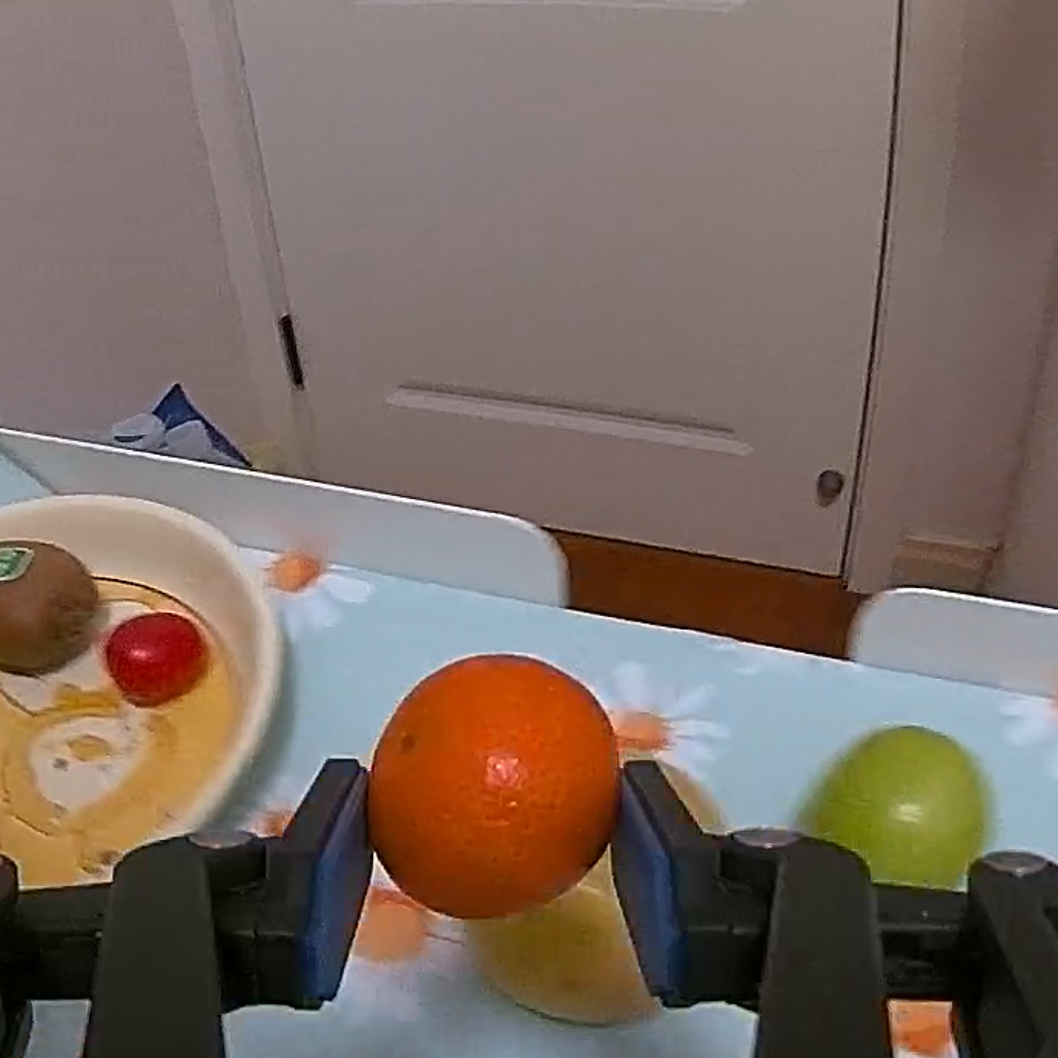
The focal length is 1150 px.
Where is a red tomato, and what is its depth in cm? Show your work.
Pixel: (157, 656)
Endpoints: (112, 678), (204, 632)
Apparent size = √((204 - 112)² + (678 - 632)²) = 103 px
Actual size ≈ 3.5 cm
Distance = focal length · actual size / apparent size = 1150 · 3.5 / 103 = 39.1 cm
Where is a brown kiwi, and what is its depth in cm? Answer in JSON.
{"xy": [19, 602], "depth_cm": 37.6}
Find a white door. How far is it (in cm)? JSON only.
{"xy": [561, 34], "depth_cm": 113.7}
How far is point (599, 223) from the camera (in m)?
1.264
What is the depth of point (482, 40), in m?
1.169
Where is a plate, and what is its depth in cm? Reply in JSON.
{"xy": [223, 587], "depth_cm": 39.3}
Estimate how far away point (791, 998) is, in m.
0.070
